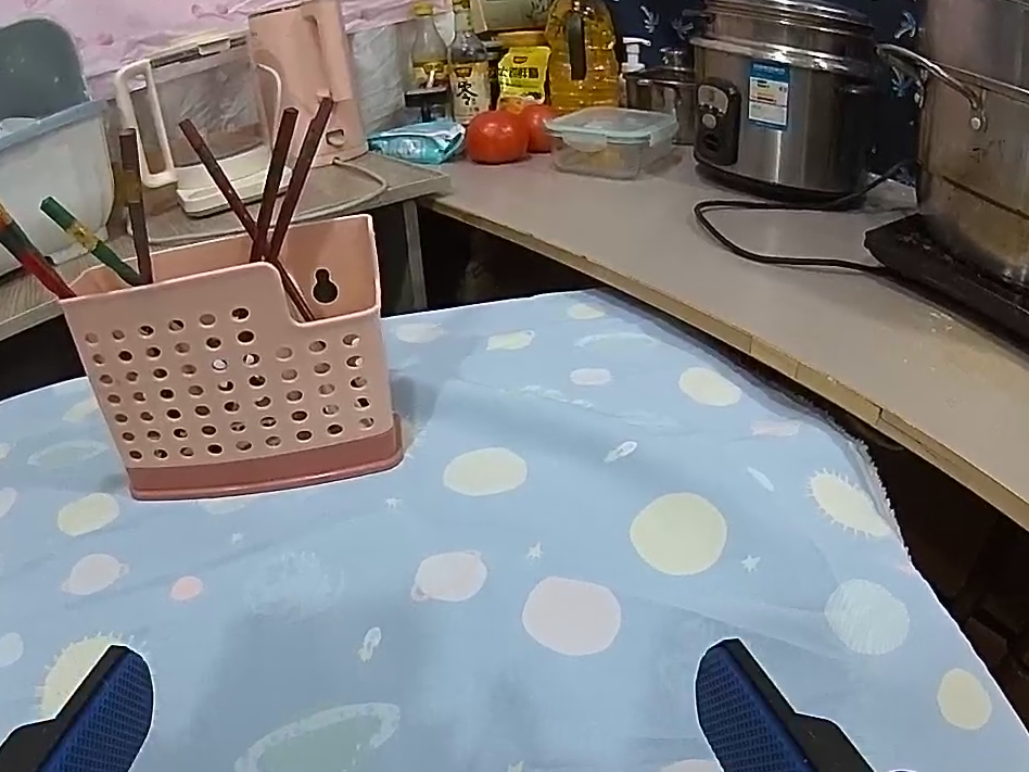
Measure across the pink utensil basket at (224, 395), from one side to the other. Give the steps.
True size ~ 15.8 cm
Edge pixels: (212, 241), (255, 491)
Size in pixels = sqrt((255 - 212)**2 + (491 - 241)**2) = 254 px
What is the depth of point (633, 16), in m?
1.04
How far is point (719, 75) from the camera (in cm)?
64.6
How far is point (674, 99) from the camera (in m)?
0.89
